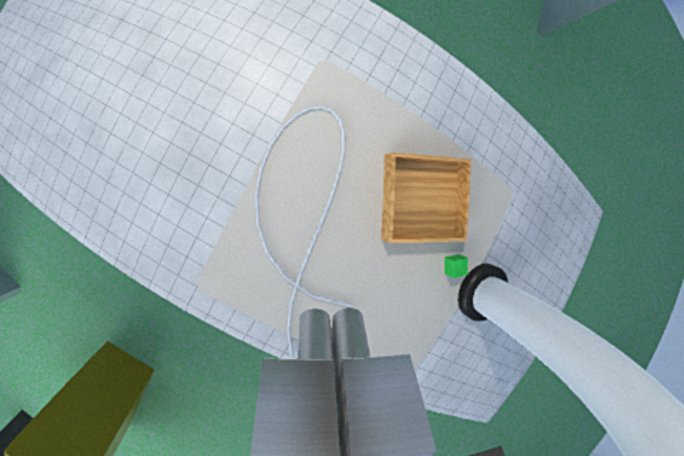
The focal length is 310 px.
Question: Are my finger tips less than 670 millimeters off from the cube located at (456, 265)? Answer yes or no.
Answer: Yes.

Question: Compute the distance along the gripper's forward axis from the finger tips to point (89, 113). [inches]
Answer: ~11.0 inches.

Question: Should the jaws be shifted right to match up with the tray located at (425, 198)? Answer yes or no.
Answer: Yes.

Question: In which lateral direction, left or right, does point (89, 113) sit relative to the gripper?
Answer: Left.

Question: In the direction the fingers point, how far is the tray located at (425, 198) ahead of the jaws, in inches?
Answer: ~10.7 inches.

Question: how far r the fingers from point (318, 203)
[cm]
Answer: ~26.9 centimeters.

